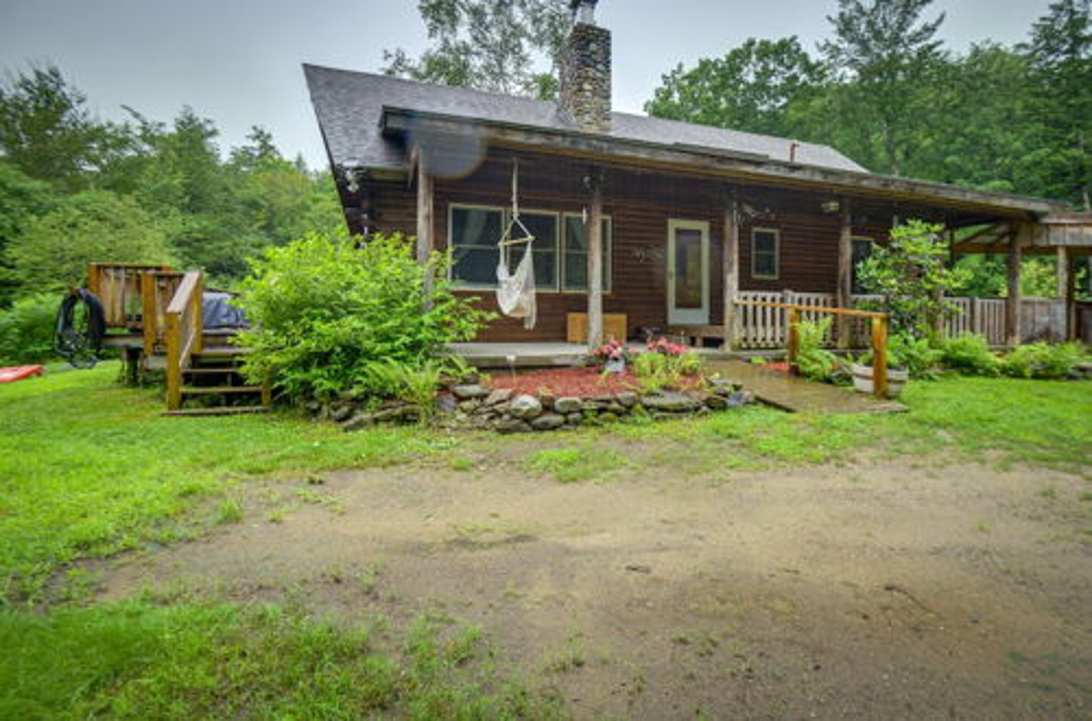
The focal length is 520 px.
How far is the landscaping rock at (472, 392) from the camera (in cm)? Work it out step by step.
Opposite edges: (452, 391), (489, 391)
Real span ≈ 40.0 cm
Apparent span = 489 − 452 = 37 px
Depth = focal length × real span / apparent span = 520 × 40.0 / 37 = 562.2 cm
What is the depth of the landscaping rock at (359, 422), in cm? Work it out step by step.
Opposite edges: (341, 426), (374, 418)
Real span ≈ 33.3 cm
Apparent span = √((374 − 341)² + (426 − 418)²) = 34 px
Depth = focal length × real span / apparent span = 520 × 33.3 / 34 = 509.3 cm
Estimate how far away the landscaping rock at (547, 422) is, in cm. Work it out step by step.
Opposite edges: (530, 422), (565, 422)
Real span ≈ 35.9 cm
Apparent span = 565 − 530 = 35 px
Depth = focal length × real span / apparent span = 520 × 35.9 / 35 = 533.4 cm
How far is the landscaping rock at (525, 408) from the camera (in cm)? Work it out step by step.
Opposite edges: (508, 406), (542, 407)
Real span ≈ 34.2 cm
Apparent span = √((542 − 508)² + (407 − 406)²) = 34 px
Depth = focal length × real span / apparent span = 520 × 34.2 / 34 = 523.1 cm
